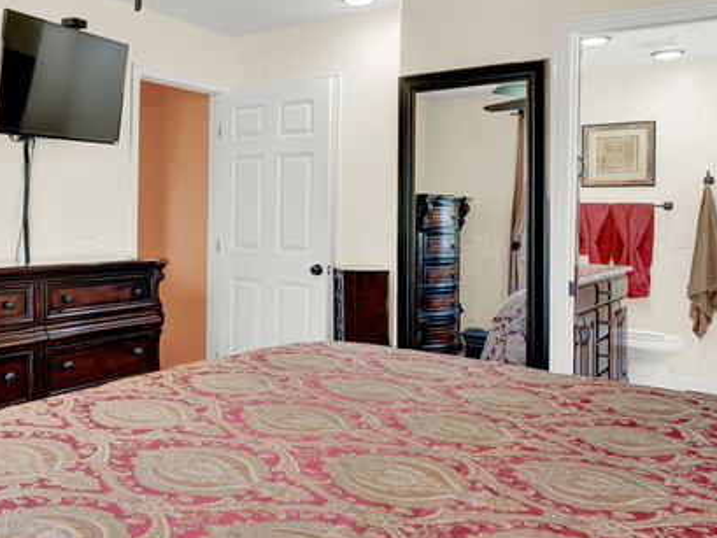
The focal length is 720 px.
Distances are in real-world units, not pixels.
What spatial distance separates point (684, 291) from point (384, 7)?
296 centimetres

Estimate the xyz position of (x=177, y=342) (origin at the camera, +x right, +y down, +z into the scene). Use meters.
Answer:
(-1.39, 0.56, 5.30)

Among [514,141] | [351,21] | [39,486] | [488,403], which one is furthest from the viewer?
[351,21]

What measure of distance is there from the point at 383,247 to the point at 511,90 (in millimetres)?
1146

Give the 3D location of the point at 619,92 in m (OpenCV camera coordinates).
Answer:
(1.76, -1.30, 5.85)

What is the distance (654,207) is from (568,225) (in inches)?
95.3

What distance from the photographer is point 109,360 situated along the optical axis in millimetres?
3297

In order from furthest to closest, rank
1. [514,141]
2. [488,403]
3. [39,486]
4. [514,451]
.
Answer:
[514,141] → [488,403] → [514,451] → [39,486]

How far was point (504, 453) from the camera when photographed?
1.30 metres

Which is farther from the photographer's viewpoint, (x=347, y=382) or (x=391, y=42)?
(x=391, y=42)

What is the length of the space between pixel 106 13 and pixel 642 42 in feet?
11.0

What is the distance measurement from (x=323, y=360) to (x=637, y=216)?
14.3ft

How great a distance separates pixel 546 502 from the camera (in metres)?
1.09

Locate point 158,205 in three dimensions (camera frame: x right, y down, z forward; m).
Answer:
(-1.58, -0.50, 5.42)

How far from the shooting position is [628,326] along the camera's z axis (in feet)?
19.0

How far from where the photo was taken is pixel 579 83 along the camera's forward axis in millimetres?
3668

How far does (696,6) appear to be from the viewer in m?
3.40

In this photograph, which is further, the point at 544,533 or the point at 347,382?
the point at 347,382

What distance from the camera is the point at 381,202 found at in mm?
4428

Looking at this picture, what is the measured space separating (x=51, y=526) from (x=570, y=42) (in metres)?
3.35

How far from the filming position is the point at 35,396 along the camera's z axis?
295 centimetres

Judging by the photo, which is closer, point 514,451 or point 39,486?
point 39,486

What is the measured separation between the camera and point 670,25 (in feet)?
11.5
